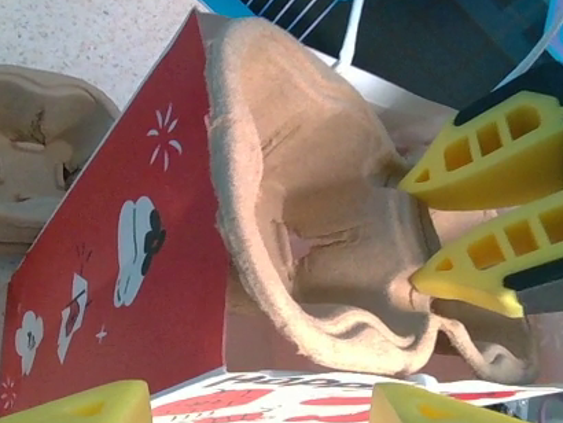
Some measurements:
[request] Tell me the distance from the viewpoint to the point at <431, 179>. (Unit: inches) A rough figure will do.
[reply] It's about 8 inches away.
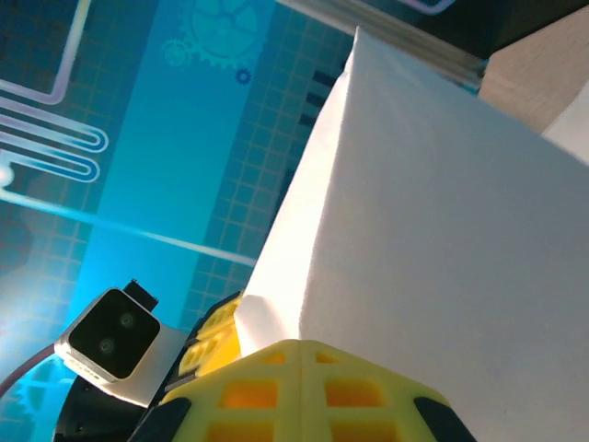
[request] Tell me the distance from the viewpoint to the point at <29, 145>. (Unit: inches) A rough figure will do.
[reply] It's about 23 inches away.
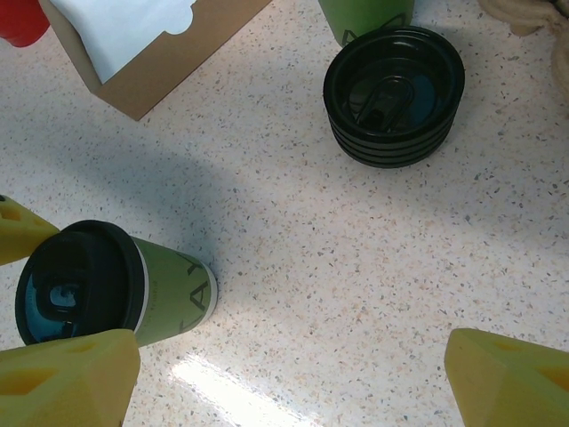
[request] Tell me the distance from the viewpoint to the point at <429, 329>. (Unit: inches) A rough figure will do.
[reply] It's about 9 inches away.
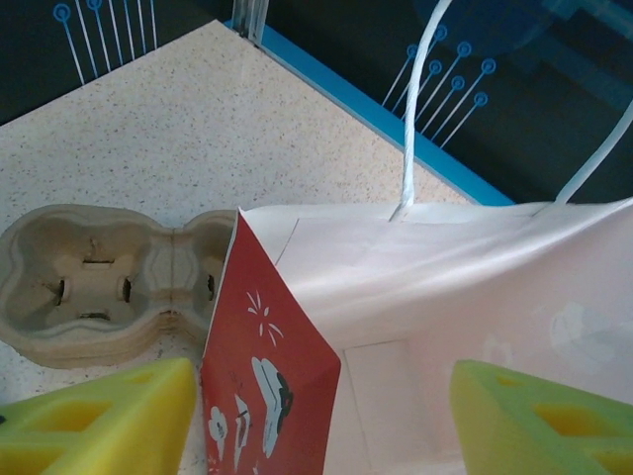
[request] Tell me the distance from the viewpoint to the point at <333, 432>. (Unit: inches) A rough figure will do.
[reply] It's about 13 inches away.
